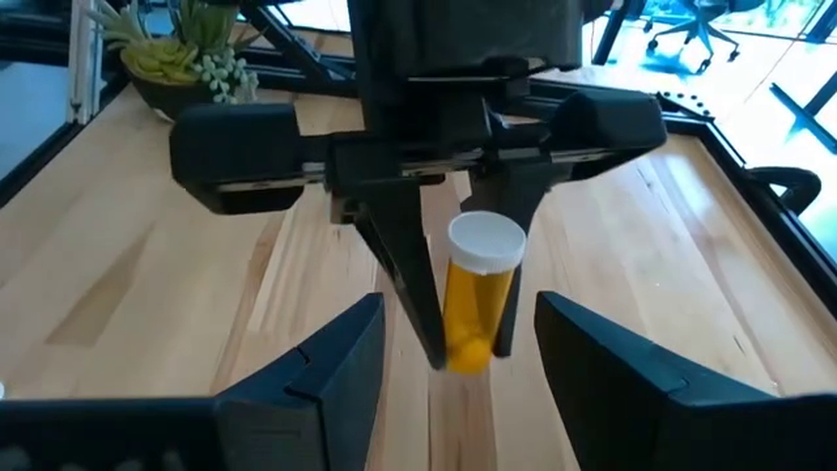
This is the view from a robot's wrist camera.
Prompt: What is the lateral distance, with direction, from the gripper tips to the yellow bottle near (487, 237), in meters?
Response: Best guess: 0.010 meters to the right.

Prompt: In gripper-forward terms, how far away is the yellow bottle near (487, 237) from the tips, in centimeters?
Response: 4.1 centimeters in the pointing direction.

